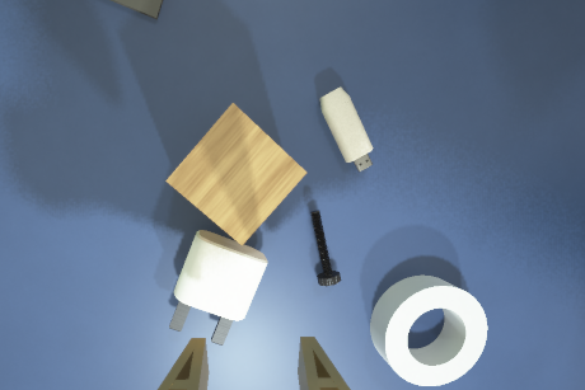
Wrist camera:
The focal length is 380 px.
The lateral and vertical move bringing the gripper in line with the block near [237, 174] is 0.6 centimeters left and 4.9 centimeters up.
The plug near [218, 281] lies ahead of the gripper tips, along the gripper axis, by 4.4 centimeters.
Relative to the jaws, the side-to-side position of the plug near [218, 281] is 1.6 centimeters left.
The side offset from the fingertips to the roll of tape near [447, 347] works out to 10.6 centimeters right.
The remaining forward travel before the fingers are even with the block near [237, 174] is 4.8 centimeters.
